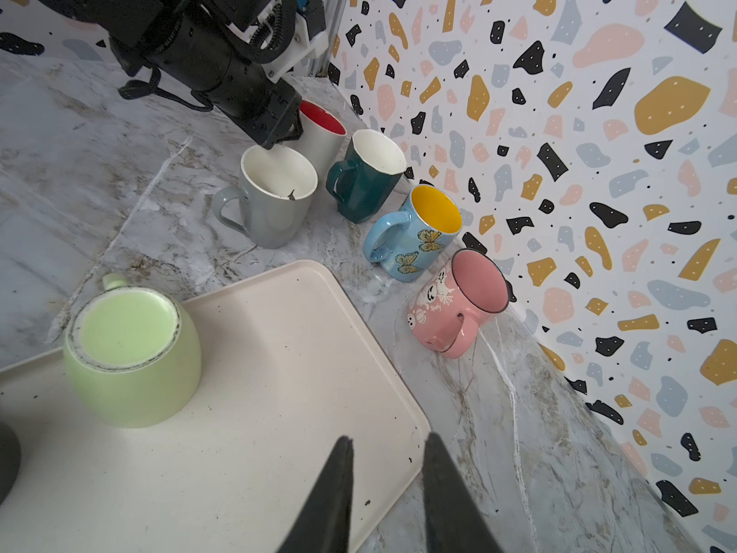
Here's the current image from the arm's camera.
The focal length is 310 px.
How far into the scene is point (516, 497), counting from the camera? About 36.8 centimetres
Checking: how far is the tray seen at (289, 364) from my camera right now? About 34.4 centimetres
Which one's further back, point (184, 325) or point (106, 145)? Point (106, 145)
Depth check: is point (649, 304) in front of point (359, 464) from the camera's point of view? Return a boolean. False
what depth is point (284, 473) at About 29.2 centimetres
